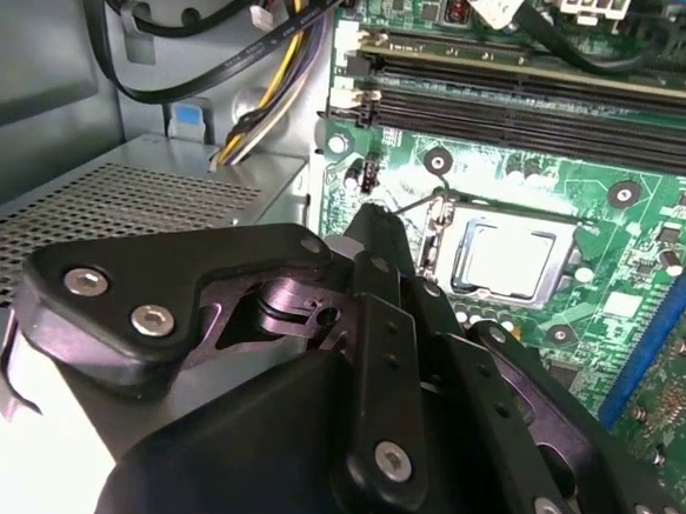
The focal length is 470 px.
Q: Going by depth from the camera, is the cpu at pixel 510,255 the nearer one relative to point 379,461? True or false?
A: False.
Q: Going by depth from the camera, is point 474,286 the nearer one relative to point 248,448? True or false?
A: False.
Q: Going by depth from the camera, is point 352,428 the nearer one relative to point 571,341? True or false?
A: True.
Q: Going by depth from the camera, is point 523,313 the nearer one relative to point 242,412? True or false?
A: False.
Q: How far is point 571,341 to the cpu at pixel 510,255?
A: 6.1 cm.
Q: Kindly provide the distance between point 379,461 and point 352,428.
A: 0.6 cm.
